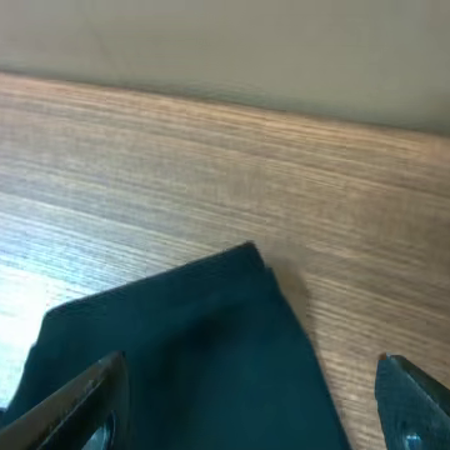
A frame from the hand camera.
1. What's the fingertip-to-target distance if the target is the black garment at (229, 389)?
The black garment at (229, 389) is 10.9 centimetres away.
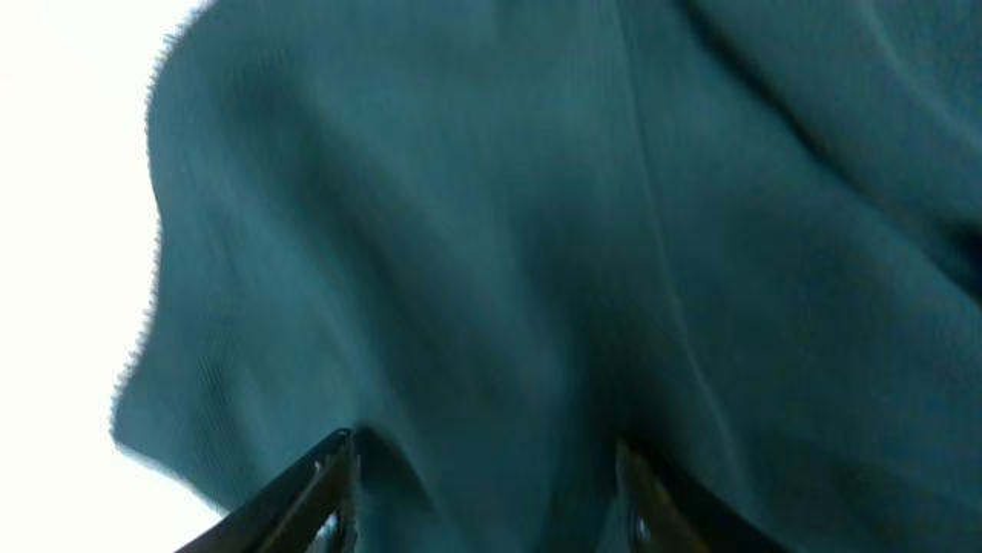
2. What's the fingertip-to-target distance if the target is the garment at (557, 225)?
The garment at (557, 225) is 4.6 centimetres away.
